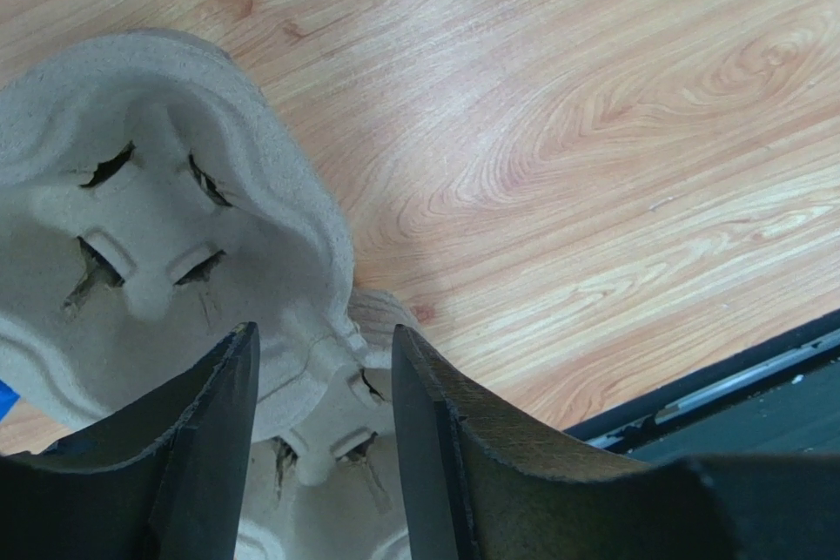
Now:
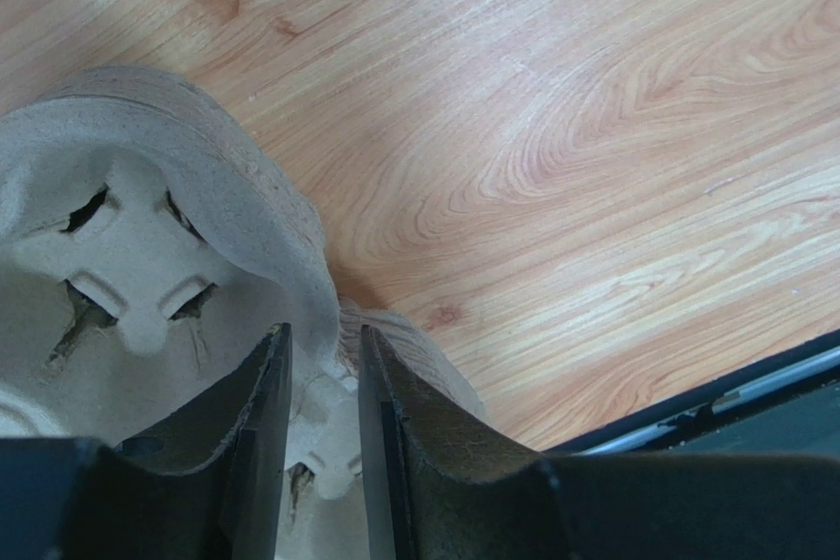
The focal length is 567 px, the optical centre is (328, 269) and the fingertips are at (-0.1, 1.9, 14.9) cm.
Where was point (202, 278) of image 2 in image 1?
[212, 244]
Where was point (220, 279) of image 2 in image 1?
[229, 246]
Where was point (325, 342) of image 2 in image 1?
[336, 296]
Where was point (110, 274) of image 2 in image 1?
[123, 234]
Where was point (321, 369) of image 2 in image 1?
[329, 328]
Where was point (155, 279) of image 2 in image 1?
[167, 242]
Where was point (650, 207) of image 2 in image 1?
[604, 219]
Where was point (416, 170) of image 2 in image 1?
[401, 171]
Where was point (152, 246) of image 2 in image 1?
[169, 208]
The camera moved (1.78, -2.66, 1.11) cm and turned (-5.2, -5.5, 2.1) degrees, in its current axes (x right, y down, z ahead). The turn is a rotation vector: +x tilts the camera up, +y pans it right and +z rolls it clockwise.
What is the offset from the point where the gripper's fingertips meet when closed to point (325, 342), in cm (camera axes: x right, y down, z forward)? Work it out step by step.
Match in image 1: (336, 296)
Lens distortion: small
Without the rotation = (336, 296) rotated by (5.2, 5.5, -2.1) degrees = (391, 243)
Shift in y = 243 - 342 = -99 px
Pixels from centre = 243 - 269 = -26 px
Depth = (focal length · move down - pixels from centre · move ahead) / shift = (567 · (-2.66) - (-26) · 1.11) / (-99) = (-1508.22 - (-28.86)) / (-99) = -1479.36 / (-99) = 14.9 cm
Right of the camera = (x - centre x) · depth / focal length = (325 - 328) · 14.9 / 567 = -0.1 cm
Down from the camera = (y - centre y) · depth / focal length = (342 - 269) · 14.9 / 567 = 1.9 cm
From the fingertips = (right, down, depth) - fingertips = (-0.1, 1.9, 14.9) - (-0.1, 1.9, 14.9) = (0.0, 0.0, 0.0) cm
If I closed now, would that point be between the fingertips? yes
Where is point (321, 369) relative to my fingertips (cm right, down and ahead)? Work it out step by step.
Match in image 1: (329, 328)
Lens distortion: small
Without the rotation = (329, 328) rotated by (5.2, 5.5, -2.1) degrees = (385, 275)
Shift in y = 275 - 369 = -94 px
Pixels from centre = 275 - 269 = 6 px
Depth = (focal length · move down - pixels from centre · move ahead) / shift = (567 · (-2.66) - 6 · 1.11) / (-94) = (-1508.22 - 6.66) / (-94) = -1514.88 / (-94) = 16.1 cm
Right of the camera = (x - centre x) · depth / focal length = (321 - 328) · 16.1 / 567 = -0.2 cm
Down from the camera = (y - centre y) · depth / focal length = (369 - 269) · 16.1 / 567 = 2.8 cm
From the fingertips = (right, down, depth) - fingertips = (-0.2, 2.8, 16.1) - (-0.1, 1.9, 14.9) = (-0.1, 0.9, 1.2) cm
If I closed now, would that point be between the fingertips? maybe
